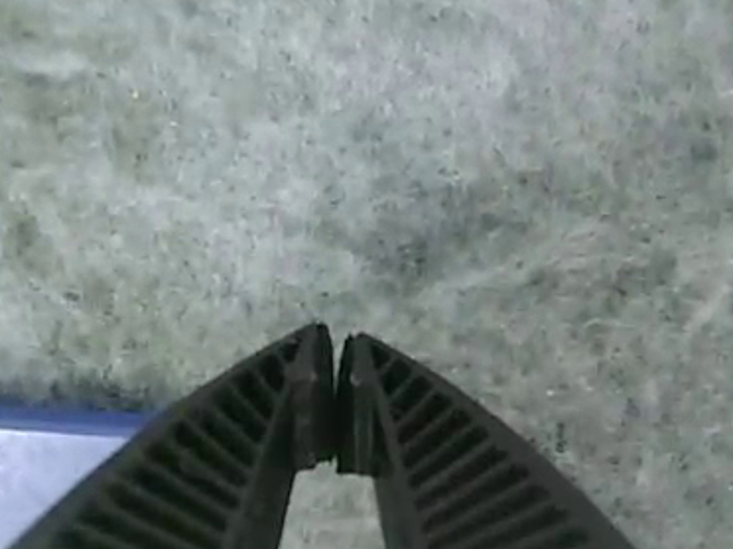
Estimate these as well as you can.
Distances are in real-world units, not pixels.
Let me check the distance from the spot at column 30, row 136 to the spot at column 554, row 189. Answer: 8.5 cm.
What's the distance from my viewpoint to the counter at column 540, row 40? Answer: 14.5 cm.
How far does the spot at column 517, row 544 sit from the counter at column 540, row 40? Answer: 8.6 cm.
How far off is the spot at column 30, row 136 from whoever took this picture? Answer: 14.0 cm.
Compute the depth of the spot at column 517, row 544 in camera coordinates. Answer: 9.1 cm.
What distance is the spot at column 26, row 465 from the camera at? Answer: 13.6 cm.
